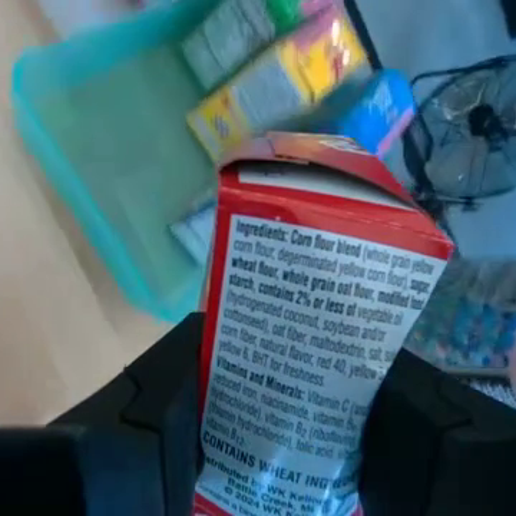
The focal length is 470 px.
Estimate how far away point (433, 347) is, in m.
0.329
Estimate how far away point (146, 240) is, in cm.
35.2
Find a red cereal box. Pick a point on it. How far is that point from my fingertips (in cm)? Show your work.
Where the fingertips would meet: at (272, 334), depth ~ 10.9 cm
Red cereal box: at (323, 310), depth ~ 7.2 cm
Ahead = object depth - fingertip depth = 7.2 - 10.9 = -3.7 cm
Right of the fingertips ~ 0.4 cm
Down from the fingertips ~ -1.0 cm
Straight-line distance = sqrt(ahead**2 + right**2 + down**2) = sqrt((-3.7)**2 + 0.4**2 + (-1.0)**2) = 3.9 cm
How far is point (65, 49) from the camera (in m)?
0.273
